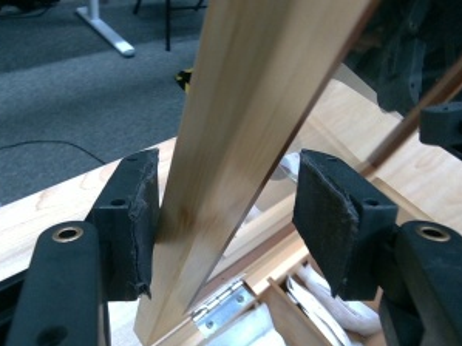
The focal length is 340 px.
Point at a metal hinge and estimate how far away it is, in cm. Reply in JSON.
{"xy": [214, 314], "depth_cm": 18.2}
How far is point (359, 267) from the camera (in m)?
0.080
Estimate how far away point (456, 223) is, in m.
0.372
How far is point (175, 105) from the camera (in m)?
1.498
